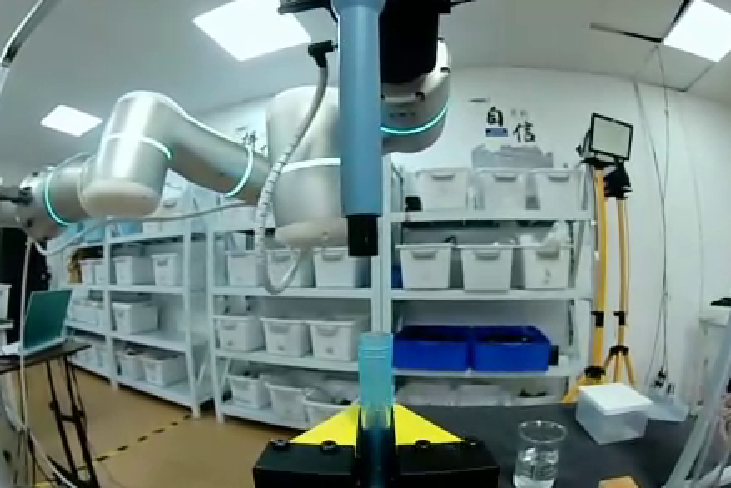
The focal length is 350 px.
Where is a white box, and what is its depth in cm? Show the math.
Location: (425, 262)
Edges: (402, 266), (450, 266)
Apparent span = 450 - 402 = 48 px
Actual span ≈ 24.9 cm
Distance = focal length * actual span / apparent span = 350 * 24.9 / 48 = 181.6 cm
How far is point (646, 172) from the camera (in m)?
1.972
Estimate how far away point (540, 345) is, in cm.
164.6
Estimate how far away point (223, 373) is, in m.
2.315
